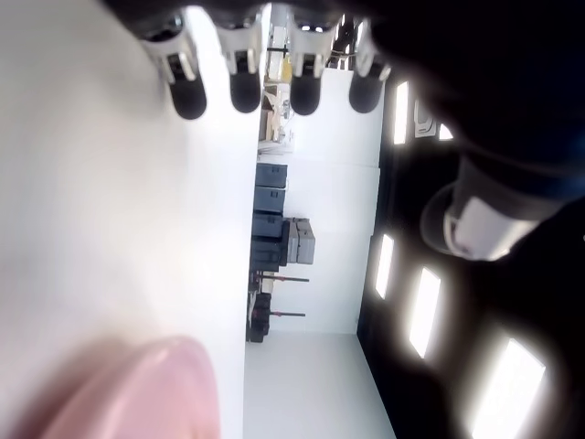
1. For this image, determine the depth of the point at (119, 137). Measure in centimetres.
approx. 8.7 cm
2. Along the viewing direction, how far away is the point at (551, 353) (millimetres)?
approx. 1384 mm
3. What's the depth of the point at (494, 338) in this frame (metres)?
approx. 1.863 m
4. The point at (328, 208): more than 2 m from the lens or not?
yes
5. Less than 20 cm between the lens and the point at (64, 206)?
yes
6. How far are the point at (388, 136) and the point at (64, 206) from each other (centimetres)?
approx. 371.5 cm
